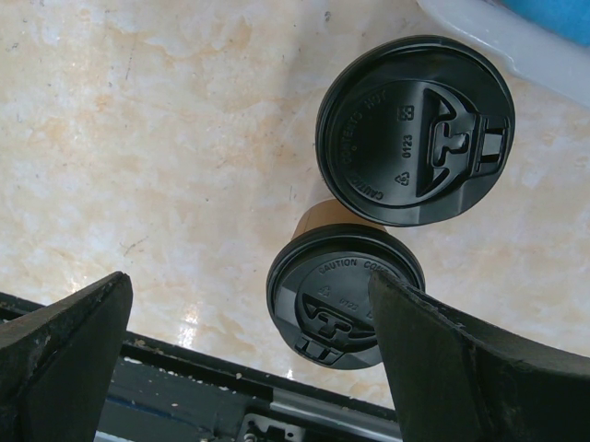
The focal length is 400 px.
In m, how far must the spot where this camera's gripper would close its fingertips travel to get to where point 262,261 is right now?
0.182

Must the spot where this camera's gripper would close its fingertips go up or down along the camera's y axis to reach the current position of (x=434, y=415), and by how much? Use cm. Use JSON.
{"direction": "down", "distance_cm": 2.6}

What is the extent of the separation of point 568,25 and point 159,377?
1.338 ft

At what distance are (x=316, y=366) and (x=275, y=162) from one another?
19.7cm

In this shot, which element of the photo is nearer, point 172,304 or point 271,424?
point 172,304

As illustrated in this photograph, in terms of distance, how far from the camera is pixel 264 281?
1.105 feet

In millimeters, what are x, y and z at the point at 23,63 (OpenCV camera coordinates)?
(-198, -116, 272)

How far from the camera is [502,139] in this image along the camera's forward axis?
7.08 inches

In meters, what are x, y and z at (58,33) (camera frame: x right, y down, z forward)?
(-0.165, -0.131, 0.263)

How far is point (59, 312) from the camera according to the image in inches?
3.72

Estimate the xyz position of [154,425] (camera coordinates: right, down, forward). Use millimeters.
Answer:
(-151, 220, 411)

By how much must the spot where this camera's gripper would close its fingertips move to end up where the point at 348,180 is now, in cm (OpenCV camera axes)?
(4.3, -4.1, 4.9)

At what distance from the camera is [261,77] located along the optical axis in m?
0.271

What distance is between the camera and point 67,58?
0.270 metres

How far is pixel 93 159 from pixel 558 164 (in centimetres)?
33.7

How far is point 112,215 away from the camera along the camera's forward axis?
319 mm

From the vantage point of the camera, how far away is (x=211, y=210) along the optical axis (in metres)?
0.313

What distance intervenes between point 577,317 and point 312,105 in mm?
270

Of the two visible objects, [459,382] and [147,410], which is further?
[147,410]

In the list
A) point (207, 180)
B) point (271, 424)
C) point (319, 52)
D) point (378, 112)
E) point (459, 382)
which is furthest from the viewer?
point (271, 424)

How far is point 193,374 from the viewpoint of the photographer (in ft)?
1.259

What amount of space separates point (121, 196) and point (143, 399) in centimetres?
22.3

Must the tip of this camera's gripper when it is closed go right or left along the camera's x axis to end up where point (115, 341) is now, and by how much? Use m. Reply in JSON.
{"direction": "left", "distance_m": 0.042}

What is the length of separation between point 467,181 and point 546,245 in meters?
0.167

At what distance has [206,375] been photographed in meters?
0.384

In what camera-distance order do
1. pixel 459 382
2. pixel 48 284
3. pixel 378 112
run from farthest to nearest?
pixel 48 284 → pixel 378 112 → pixel 459 382
